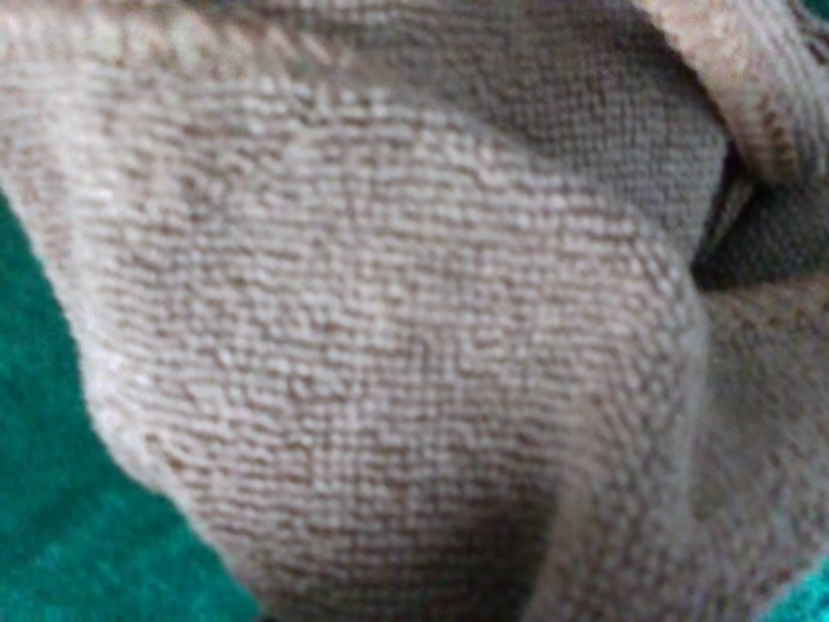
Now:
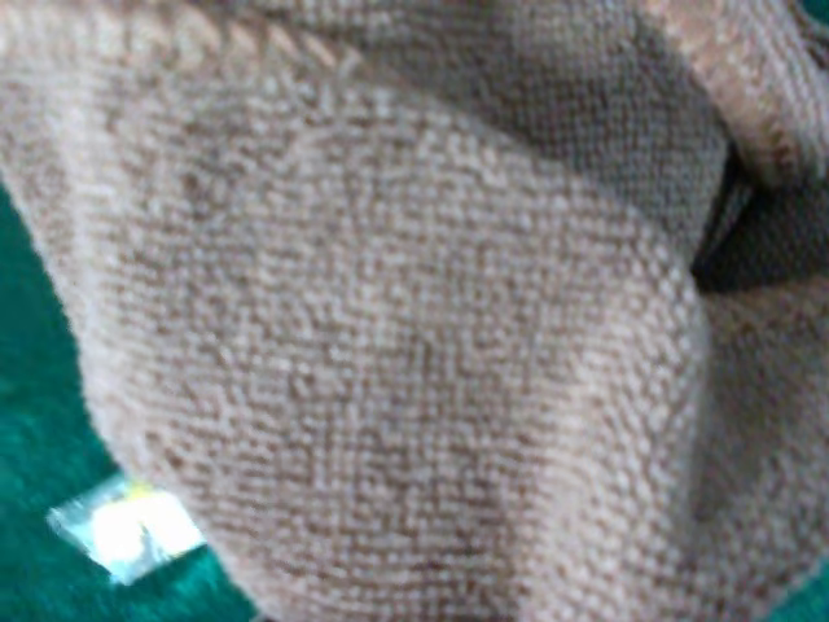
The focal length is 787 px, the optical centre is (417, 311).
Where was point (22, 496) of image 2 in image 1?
out of view
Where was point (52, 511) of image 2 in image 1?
out of view
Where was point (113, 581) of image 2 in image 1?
out of view
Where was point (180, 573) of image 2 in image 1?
out of view
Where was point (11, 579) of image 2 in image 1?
out of view
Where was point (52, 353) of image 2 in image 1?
out of view
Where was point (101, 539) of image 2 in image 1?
out of view
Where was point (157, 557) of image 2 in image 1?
out of view
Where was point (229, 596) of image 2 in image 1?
out of view
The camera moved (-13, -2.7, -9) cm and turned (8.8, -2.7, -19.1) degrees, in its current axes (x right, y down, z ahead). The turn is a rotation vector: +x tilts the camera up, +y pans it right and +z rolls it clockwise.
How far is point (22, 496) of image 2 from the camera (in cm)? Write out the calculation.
In image 1: out of view, so can't triangulate
Depth ≈ 40.4 cm
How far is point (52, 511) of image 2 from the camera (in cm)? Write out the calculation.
In image 1: out of view, so can't triangulate
Depth ≈ 40.3 cm
